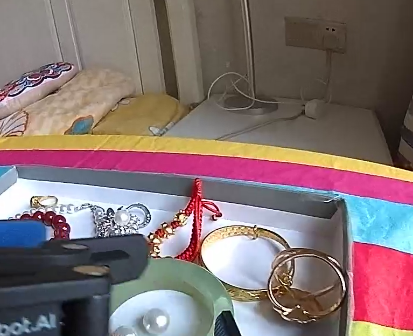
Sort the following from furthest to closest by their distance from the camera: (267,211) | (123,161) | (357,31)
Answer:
(357,31) → (123,161) → (267,211)

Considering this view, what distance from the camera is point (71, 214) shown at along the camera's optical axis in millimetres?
252

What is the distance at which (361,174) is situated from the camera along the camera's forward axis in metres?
0.296

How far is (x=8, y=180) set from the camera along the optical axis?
10.97 inches

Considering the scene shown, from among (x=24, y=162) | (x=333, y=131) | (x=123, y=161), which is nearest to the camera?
(x=123, y=161)

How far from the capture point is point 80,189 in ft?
0.888

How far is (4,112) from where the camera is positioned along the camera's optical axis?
82.9 centimetres

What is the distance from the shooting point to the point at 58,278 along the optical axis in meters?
0.060

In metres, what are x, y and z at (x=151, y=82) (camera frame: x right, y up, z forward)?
(-0.176, 0.290, 1.082)

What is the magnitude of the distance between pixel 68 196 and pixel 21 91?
755 millimetres

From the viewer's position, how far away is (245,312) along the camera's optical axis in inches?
6.54

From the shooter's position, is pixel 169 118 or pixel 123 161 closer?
pixel 123 161

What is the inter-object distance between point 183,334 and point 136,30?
1.024 m

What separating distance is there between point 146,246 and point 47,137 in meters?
0.375

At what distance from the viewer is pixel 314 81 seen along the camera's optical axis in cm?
93.8

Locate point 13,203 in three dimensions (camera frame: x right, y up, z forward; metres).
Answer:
(-0.177, -0.027, 0.270)

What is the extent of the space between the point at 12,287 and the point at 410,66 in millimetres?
1040

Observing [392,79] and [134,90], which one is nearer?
[392,79]

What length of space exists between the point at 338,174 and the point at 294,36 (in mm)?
732

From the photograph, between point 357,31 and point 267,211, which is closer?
point 267,211

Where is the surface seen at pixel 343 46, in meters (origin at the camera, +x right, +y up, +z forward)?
(0.399, 0.363, 0.859)

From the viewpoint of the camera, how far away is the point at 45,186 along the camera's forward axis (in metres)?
0.280

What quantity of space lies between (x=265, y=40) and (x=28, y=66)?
93.0 centimetres
